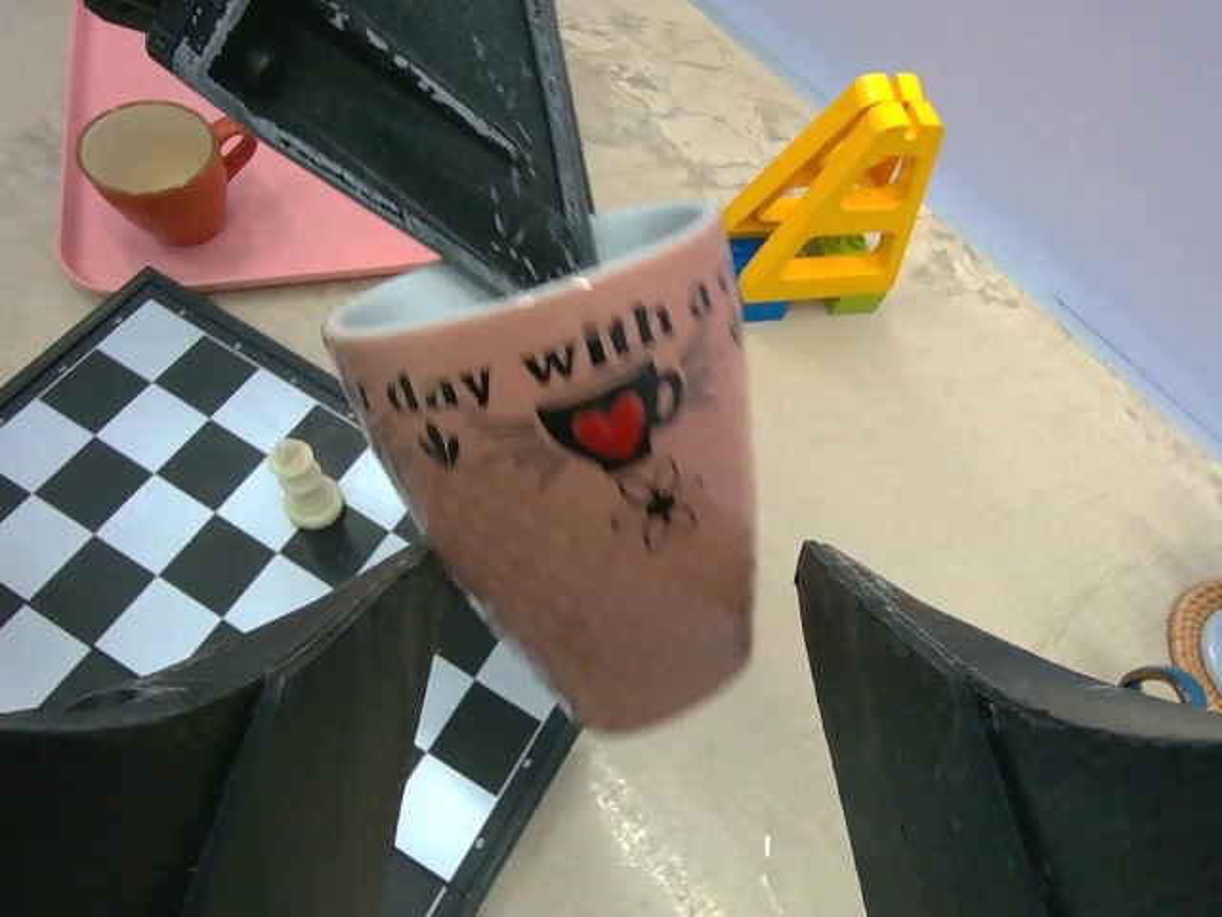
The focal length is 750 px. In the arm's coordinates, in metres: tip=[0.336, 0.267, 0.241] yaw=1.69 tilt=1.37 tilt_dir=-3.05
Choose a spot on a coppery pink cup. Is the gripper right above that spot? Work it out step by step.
Coppery pink cup: pixel (558, 428)
Going straight down, the gripper lands at: (619, 560)
Offset right in the image ≈ -0.015 m
Offset up in the image ≈ 0.000 m
Image right, in the arm's axes = (cos(yaw), sin(yaw)) = (cos(1.69), sin(1.69)) = (-0.119, 0.993)
Image up, in the arm's axes = (-sin(yaw), cos(yaw)) = (-0.993, -0.119)
Move = offset right × image right + offset up × image up = -0.015 × (-0.119, 0.993) + 0.000 × (-0.993, -0.119) = (0.002, -0.015) m
New position = tip + move = (0.336, 0.267) + (0.002, -0.015) = (0.338, 0.252) m
Distance to move = √(0.002² + (-0.015)²) = 0.015 m
Lined up (within 0.02 m)? 0.015 < 0.02, so yes
